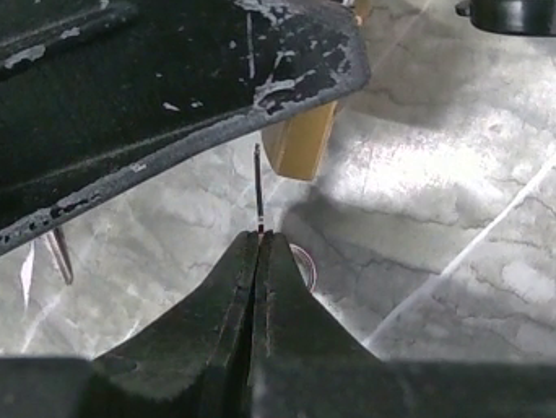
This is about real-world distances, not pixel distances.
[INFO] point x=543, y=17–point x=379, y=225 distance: 6.3 cm
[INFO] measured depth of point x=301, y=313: 9.5 cm
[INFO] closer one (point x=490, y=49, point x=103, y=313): Point x=490, y=49
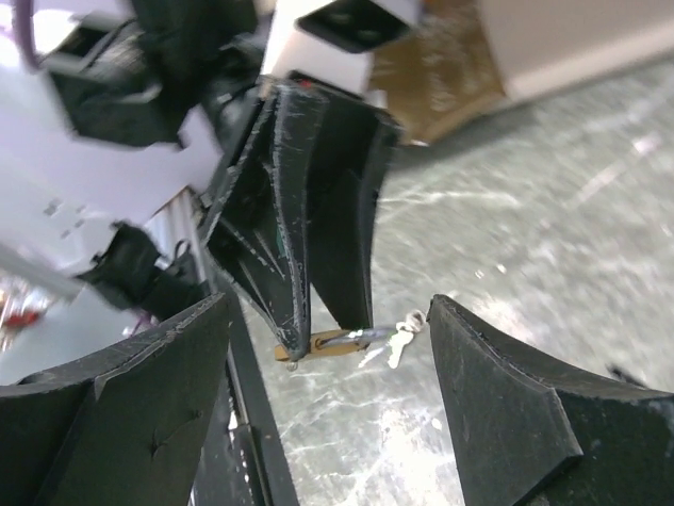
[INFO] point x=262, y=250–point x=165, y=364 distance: 11.4 cm
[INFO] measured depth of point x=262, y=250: 20.8 cm
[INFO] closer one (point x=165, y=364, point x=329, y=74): Point x=165, y=364
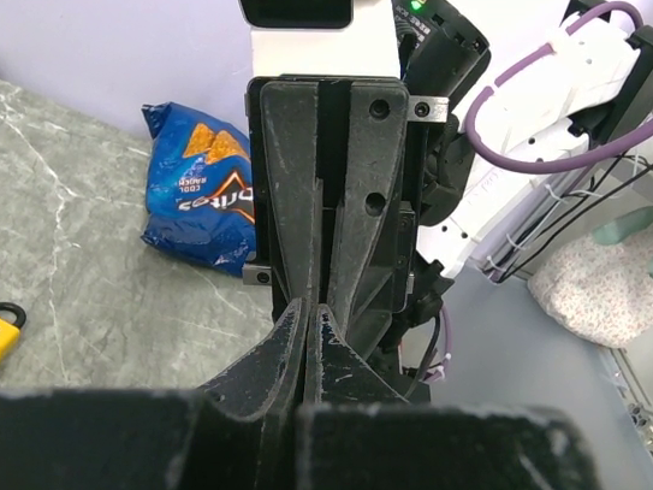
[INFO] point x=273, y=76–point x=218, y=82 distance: 57.3 cm
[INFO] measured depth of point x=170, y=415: 3.3 cm
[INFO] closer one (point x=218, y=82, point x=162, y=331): Point x=162, y=331
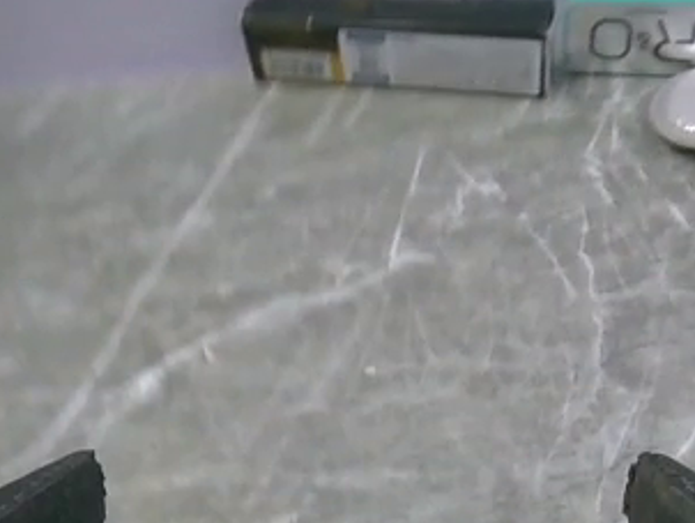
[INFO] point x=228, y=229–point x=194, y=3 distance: 18.8 cm
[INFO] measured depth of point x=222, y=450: 37.6 cm
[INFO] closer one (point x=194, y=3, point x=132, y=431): Point x=132, y=431
